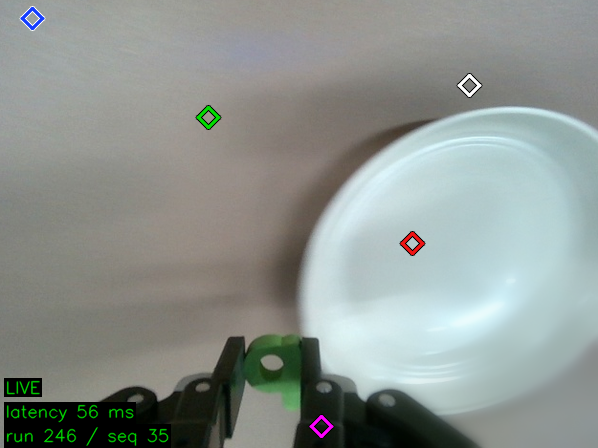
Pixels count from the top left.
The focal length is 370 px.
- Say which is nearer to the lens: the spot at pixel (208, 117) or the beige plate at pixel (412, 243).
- Pretty sure it's the spot at pixel (208, 117).
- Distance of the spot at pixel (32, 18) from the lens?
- I'd estimate 16.2 cm.
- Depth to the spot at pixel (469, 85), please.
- I'd estimate 19.3 cm.
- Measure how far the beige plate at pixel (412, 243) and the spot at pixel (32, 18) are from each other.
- About 21.8 cm.
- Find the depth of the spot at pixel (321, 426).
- It's 9.3 cm away.
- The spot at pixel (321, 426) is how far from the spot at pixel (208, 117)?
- Best guess: 14.9 cm.
